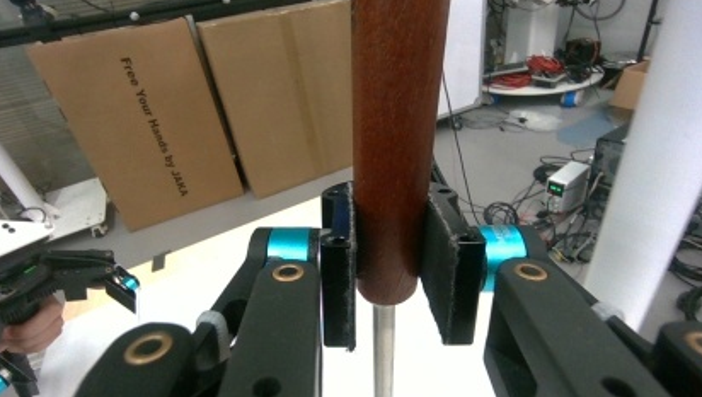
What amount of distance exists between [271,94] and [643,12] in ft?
8.63

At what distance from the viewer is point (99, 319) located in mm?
540

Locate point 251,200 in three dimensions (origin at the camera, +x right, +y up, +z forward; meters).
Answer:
(-0.546, -0.009, 2.029)

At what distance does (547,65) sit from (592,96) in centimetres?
43.6

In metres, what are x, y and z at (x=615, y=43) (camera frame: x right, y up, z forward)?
(1.979, 1.158, 2.757)

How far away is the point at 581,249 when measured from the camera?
54.75 inches

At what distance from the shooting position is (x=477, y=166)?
2.06 metres

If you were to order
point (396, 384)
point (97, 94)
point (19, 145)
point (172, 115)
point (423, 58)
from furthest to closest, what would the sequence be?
point (19, 145) > point (172, 115) > point (97, 94) > point (396, 384) > point (423, 58)

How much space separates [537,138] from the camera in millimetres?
2228

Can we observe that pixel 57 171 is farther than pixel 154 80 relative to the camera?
Yes

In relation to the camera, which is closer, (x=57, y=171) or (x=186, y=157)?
(x=186, y=157)

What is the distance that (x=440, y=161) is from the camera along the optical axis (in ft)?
7.10

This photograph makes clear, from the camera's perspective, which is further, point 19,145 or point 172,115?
point 19,145

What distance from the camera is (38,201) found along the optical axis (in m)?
2.01

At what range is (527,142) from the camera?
2208 millimetres

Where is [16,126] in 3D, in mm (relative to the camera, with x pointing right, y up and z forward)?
(-2009, 430, 2190)

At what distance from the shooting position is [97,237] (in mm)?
1913

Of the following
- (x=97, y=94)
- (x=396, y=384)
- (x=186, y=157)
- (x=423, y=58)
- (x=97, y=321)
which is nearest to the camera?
(x=423, y=58)

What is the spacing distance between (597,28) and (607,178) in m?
2.08

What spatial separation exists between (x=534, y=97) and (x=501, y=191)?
4.228ft

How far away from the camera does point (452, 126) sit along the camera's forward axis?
2.49 m

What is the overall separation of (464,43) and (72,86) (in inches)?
81.19

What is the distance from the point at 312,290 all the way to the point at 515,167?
7.000 ft
